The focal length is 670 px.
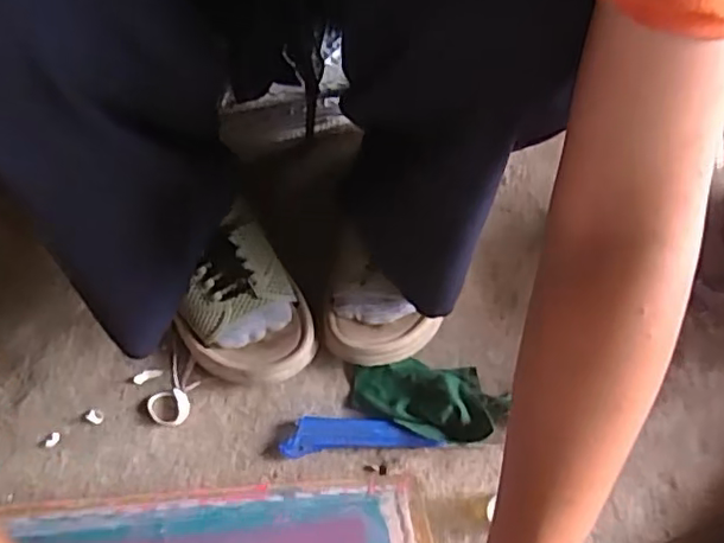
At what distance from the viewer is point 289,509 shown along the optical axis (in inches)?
19.75

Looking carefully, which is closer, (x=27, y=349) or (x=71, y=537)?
(x=71, y=537)

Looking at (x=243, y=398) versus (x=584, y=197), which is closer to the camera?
(x=584, y=197)

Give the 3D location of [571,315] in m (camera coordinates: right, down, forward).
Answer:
(0.085, 0.018, 0.275)

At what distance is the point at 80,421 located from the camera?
0.560m

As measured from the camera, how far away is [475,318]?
1.980 ft

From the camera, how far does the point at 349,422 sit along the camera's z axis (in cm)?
55.6

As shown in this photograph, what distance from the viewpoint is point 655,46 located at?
226mm

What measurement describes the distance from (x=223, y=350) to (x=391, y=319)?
0.140 m

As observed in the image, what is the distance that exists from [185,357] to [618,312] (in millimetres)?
412

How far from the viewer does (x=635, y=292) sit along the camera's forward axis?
0.846 feet

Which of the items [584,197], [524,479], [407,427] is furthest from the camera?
[407,427]

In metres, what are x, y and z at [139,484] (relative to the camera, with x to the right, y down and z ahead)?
(-0.181, 0.173, 0.547)

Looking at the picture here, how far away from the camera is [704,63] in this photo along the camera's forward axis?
0.739 feet

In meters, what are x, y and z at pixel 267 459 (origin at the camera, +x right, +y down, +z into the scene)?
(-0.078, 0.156, 0.557)

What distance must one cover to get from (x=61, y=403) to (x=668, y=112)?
51.6 cm

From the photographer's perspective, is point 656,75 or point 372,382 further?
point 372,382

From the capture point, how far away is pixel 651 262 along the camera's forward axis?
0.830 feet

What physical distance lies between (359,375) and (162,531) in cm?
19.5

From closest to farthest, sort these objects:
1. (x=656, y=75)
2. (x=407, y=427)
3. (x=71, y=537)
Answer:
(x=656, y=75), (x=71, y=537), (x=407, y=427)

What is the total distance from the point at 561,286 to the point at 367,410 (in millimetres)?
316

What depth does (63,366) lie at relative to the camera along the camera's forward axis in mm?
573

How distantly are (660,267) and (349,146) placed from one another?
17.50 inches
